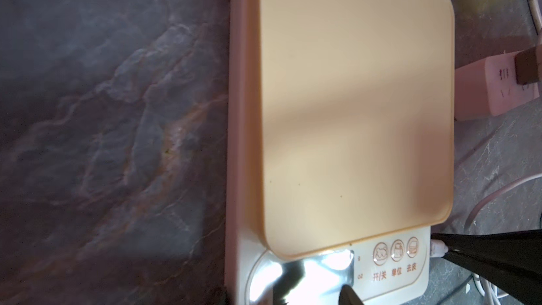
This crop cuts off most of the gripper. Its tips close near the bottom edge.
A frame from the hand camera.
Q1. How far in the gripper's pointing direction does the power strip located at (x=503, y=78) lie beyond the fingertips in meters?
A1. 0.133 m

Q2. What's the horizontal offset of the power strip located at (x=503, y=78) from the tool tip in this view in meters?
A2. right: 0.182 m

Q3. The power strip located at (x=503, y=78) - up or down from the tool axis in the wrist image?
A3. up

